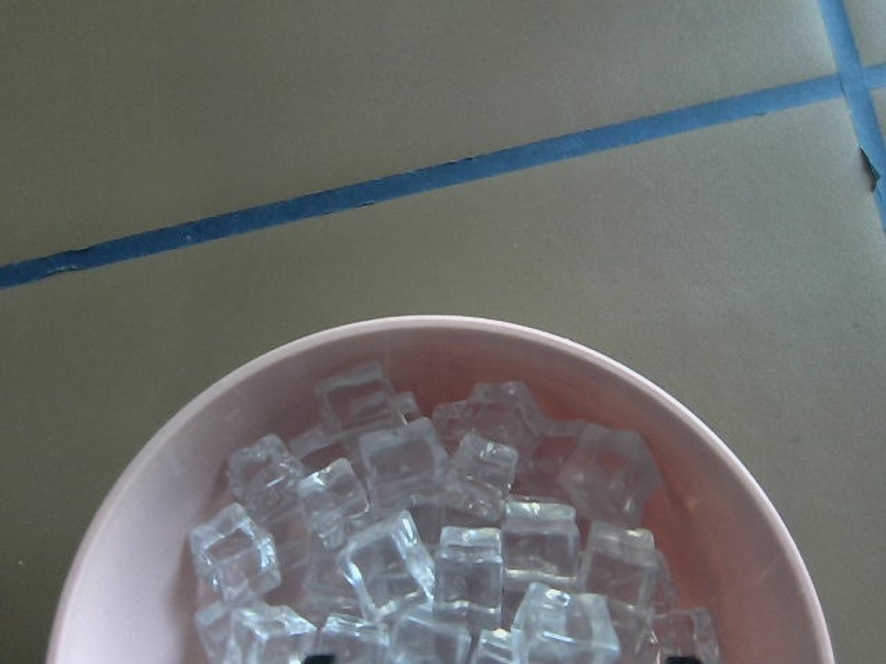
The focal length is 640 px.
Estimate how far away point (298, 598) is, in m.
0.21
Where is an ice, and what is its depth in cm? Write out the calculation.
Pixel: (236, 554)
Edges: (212, 517), (256, 596)
Size in pixels = √((256 − 212)² + (596 − 517)²) = 90 px
Physical size ≈ 2.9 cm
Depth = focal length × physical size / size in pixels = 640 × 2.9 / 90 = 20.6 cm
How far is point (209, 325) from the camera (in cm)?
27.2
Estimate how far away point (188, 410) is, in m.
0.17
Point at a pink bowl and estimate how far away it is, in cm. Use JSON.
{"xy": [128, 598], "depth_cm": 18.8}
